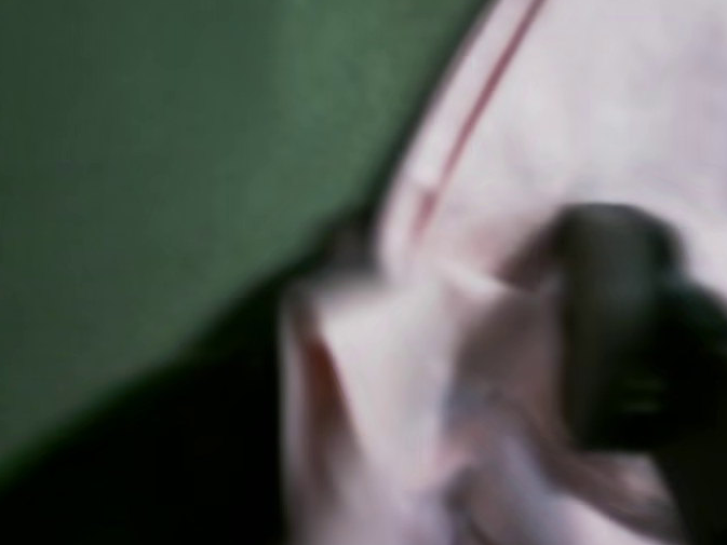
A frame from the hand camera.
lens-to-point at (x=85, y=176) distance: 0.120 m
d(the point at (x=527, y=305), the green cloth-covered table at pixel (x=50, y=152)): 0.092 m
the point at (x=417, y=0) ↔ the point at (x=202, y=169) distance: 0.054 m
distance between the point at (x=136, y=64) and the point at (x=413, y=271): 0.064 m
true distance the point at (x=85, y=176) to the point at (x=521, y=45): 0.085 m
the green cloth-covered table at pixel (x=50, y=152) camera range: 0.120 m
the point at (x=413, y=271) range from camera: 0.111 m
